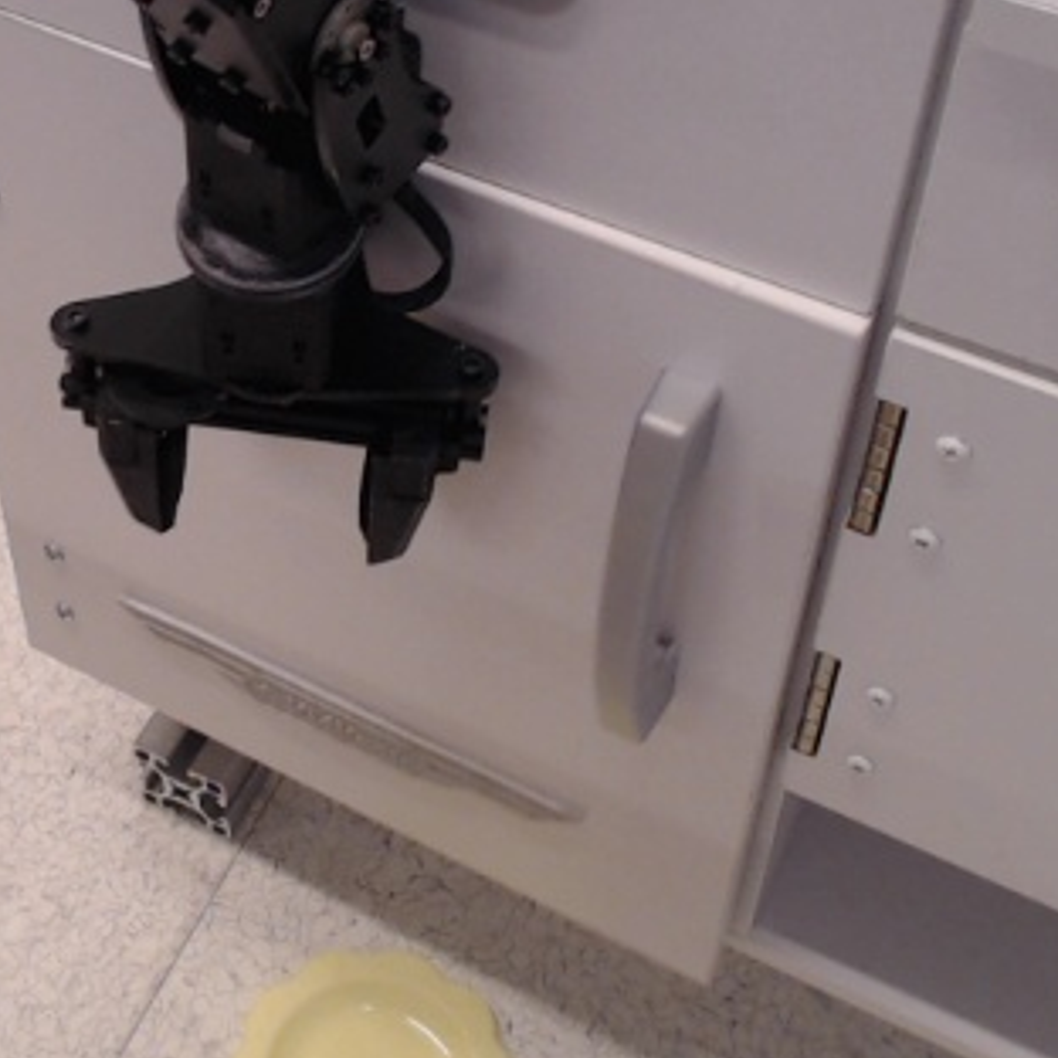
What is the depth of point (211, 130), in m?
0.411
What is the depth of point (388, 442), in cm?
48.2
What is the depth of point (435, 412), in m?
0.478
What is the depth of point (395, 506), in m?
0.494
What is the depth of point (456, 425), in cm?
48.4
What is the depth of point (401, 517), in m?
0.497
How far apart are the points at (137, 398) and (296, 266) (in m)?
0.074
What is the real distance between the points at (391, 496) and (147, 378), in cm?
6.4
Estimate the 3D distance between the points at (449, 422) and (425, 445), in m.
0.011
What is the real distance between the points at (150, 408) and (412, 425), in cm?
6.2
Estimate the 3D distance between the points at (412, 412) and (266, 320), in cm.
4.9
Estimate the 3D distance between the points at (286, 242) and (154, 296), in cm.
7.0
